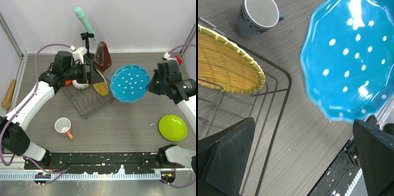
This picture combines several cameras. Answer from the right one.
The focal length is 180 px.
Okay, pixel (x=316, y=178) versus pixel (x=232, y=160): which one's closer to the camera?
Pixel (x=232, y=160).
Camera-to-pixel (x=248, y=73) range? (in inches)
10.5 inches.
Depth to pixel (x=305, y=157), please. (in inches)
18.2 inches.
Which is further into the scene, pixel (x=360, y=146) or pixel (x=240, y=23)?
Pixel (x=240, y=23).
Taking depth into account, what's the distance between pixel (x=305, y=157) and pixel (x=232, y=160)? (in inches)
15.0 inches.
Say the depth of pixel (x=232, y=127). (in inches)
4.6 inches.
